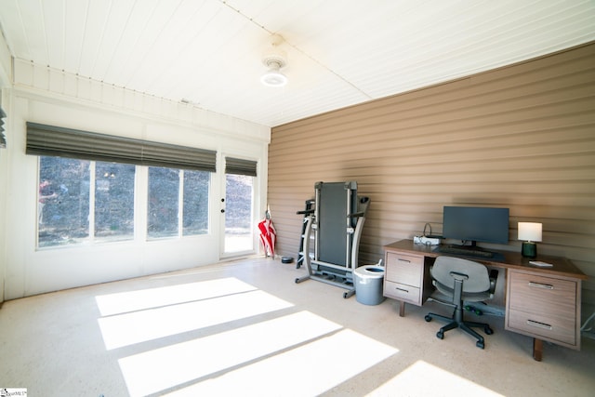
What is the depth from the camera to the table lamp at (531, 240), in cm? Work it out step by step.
Edges: (529, 221), (529, 258)
Physical size across the line of sight ≈ 37.2 cm
Size in pixels = 258 - 221 = 37 px
Focal length ≈ 250 px
Distance = focal length * physical size / size in pixels = 250 * 37.2 / 37 = 251.4 cm
